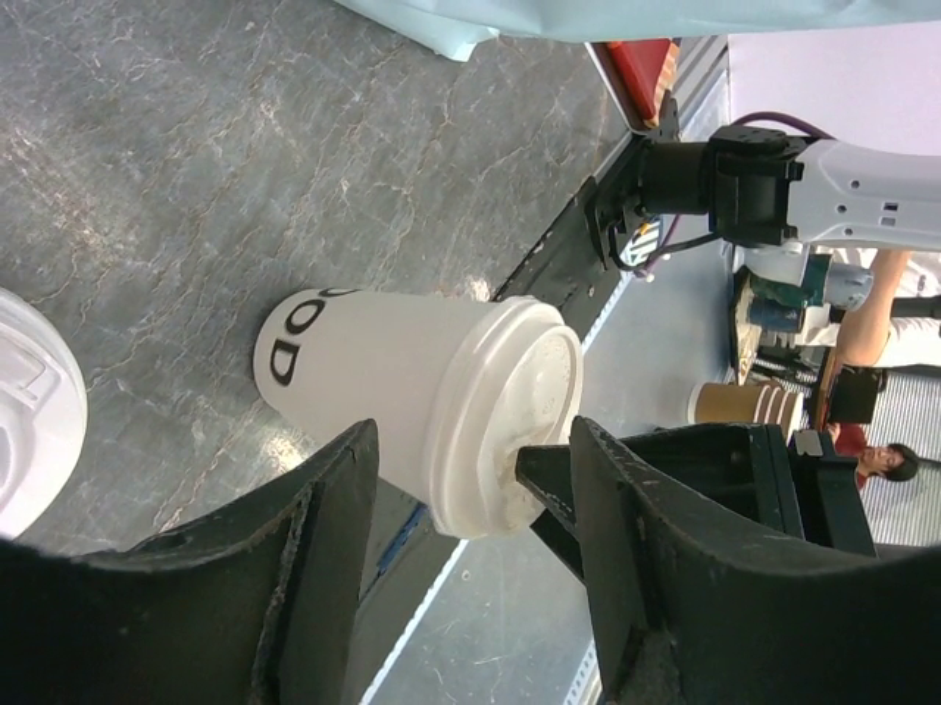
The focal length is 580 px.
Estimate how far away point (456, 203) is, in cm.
33.9
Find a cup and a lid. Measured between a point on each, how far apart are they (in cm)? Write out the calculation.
Cup: at (462, 381), depth ≈ 17.5 cm
Lid: at (44, 404), depth ≈ 16.5 cm
Difference in the image plane ≈ 12.1 cm
Depth difference = 17.5 - 16.5 = 1.0 cm
Total distance = √(difference in the image plane² + depth difference²) = √(12.1² + 1.0²) = 12.1 cm
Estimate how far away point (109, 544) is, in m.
0.211
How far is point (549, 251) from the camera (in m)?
0.432
